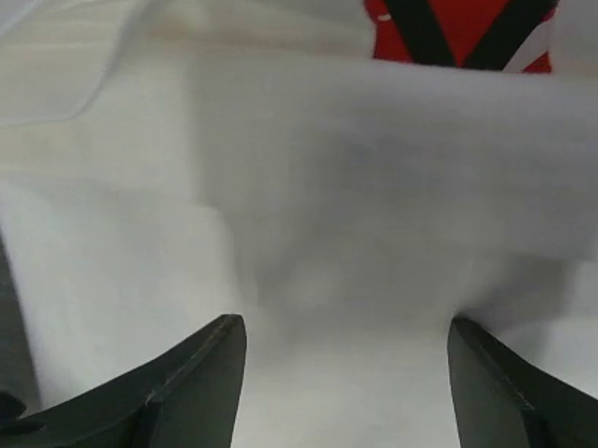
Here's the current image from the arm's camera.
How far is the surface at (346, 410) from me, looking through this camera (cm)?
18.4 cm

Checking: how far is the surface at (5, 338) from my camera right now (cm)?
23.3 cm

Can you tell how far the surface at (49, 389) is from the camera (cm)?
21.1 cm

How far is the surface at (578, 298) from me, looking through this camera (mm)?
143 mm

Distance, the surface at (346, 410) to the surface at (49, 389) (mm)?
108 mm

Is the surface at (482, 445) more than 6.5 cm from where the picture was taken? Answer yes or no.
yes

